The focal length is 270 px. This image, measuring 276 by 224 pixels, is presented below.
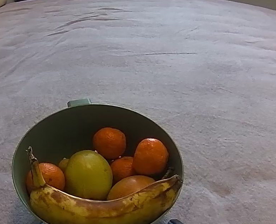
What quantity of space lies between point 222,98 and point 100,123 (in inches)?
11.62

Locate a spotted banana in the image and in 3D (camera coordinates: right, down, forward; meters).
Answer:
(104, 204), at (-0.033, 0.092, 0.252)

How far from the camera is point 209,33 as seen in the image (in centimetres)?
91.1

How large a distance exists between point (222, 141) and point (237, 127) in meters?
0.058

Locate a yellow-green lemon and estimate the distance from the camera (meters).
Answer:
(89, 175), 0.303 meters

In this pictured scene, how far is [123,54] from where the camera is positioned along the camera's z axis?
72.4 cm

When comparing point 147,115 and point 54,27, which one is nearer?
point 147,115

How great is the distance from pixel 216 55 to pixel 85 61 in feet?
1.209

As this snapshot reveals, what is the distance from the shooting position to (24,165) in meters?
0.295

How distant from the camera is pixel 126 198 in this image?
10.10 inches

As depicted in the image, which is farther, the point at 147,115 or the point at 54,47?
the point at 54,47

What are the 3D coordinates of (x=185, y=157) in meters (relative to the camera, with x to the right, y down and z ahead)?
(0.074, 0.069, 0.403)

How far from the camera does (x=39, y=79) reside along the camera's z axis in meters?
0.610

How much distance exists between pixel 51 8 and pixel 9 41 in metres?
0.457

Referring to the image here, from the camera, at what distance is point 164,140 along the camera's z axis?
33.9cm

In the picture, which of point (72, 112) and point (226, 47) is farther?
point (226, 47)

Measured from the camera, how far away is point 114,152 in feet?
1.154

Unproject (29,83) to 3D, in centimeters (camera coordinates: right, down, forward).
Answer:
(-25.5, -7.6, 59.7)

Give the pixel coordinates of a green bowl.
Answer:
(90, 115)

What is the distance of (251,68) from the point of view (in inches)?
27.07
